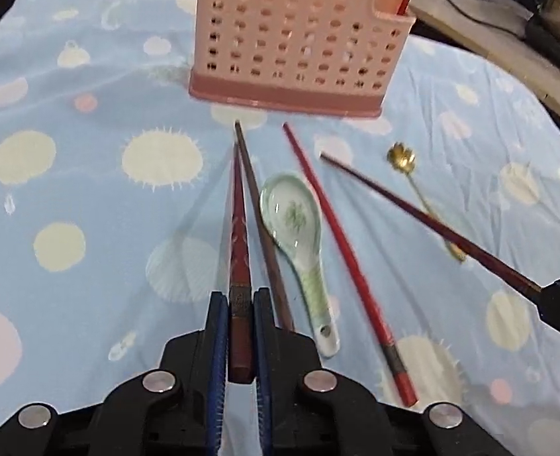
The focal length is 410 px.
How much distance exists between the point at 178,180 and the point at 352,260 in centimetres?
13.3

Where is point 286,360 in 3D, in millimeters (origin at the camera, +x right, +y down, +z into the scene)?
(2, 30, 90)

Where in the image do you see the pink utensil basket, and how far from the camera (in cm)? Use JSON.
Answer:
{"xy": [299, 32], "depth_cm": 30.1}

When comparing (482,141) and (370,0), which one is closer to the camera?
(370,0)

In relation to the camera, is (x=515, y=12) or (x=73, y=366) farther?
(x=515, y=12)

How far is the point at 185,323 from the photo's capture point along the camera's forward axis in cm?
22.0

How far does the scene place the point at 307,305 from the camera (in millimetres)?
242

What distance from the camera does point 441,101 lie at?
0.427 meters

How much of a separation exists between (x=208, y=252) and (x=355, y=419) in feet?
0.635

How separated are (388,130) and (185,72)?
0.670 ft

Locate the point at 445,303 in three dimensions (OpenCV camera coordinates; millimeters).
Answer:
(115, 53, 265)

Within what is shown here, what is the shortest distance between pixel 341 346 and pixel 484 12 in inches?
32.37

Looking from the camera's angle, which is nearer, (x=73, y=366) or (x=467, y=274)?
(x=73, y=366)

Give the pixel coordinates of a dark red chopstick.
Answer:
(239, 230)

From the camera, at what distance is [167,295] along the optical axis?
228mm

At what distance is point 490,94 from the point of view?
458 mm

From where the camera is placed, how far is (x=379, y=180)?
32.6 centimetres

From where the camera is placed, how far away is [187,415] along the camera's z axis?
0.072m

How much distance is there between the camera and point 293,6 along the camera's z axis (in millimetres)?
284
